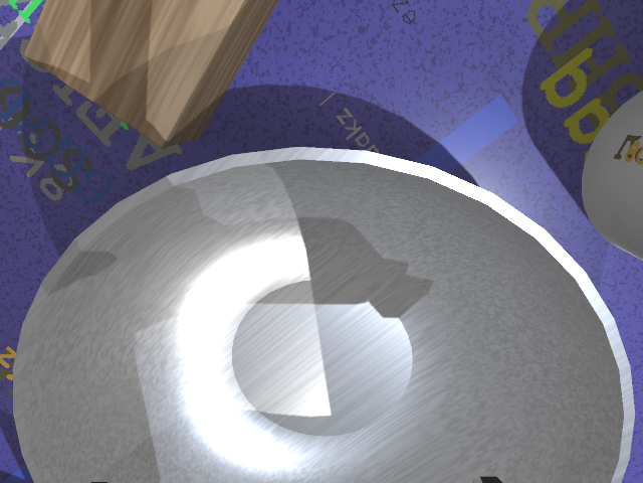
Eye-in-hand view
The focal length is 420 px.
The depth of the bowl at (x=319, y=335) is 17.4 cm.
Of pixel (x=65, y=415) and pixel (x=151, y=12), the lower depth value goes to pixel (x=151, y=12).
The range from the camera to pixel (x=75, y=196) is 16.4 cm.
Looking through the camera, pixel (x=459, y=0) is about 13.8 cm away.
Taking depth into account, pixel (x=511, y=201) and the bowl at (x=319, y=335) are 9.1 cm apart.
